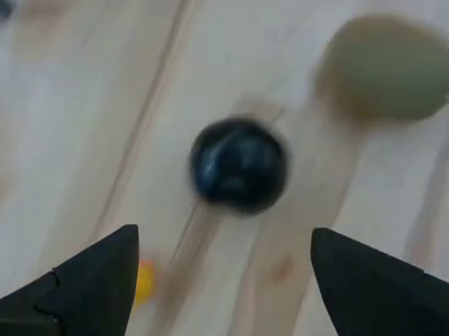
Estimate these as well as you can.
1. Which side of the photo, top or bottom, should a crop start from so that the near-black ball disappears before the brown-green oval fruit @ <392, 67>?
Bottom.
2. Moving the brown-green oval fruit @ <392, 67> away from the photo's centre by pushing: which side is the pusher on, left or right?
Left.
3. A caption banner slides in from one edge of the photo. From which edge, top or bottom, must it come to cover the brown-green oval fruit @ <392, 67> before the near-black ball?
Top.
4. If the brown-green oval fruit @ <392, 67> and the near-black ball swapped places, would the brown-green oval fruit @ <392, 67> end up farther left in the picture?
Yes.
